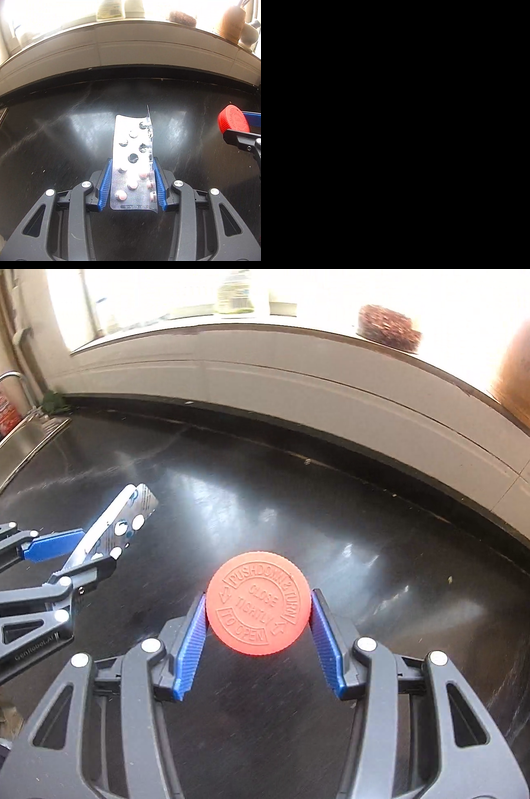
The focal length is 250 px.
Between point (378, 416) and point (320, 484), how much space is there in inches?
4.41

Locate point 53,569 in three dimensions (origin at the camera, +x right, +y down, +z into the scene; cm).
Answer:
(-27.6, 4.5, 23.8)

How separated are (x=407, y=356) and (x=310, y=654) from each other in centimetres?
30.0

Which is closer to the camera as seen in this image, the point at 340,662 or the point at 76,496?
the point at 340,662

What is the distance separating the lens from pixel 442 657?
2.42 inches

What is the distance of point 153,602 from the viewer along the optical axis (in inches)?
8.81

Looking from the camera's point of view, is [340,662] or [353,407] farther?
[353,407]

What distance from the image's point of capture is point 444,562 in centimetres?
24.3

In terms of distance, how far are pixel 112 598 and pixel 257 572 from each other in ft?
0.642

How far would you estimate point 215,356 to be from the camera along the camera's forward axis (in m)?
0.275

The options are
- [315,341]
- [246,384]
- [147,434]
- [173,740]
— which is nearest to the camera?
[173,740]

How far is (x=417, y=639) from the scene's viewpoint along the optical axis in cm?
19.8

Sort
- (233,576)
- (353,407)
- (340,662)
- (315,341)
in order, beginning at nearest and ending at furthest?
(340,662) → (233,576) → (315,341) → (353,407)

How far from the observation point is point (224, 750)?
0.492 ft

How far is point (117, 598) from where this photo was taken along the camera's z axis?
22.3 cm

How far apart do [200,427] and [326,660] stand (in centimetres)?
38.9

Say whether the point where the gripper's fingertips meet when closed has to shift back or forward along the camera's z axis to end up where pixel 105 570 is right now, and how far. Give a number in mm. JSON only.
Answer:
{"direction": "forward", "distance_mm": 28}

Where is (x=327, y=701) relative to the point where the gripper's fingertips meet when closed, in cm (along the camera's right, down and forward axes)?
(5.6, 10.5, 4.6)

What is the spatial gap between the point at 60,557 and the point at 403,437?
0.456 m

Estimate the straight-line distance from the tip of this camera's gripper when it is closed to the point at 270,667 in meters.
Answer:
0.101

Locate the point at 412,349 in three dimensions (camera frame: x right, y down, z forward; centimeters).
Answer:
(15.2, -18.9, 16.8)

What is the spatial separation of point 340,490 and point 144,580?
0.820ft

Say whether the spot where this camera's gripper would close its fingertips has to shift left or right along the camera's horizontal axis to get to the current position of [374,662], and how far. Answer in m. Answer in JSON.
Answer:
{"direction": "right", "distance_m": 0.036}

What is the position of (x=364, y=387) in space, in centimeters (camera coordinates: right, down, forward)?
(11.0, -16.1, 22.5)

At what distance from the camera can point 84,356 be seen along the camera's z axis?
34.8 cm

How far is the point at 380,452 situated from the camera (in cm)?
28.0

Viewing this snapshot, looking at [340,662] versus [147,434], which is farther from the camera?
[147,434]
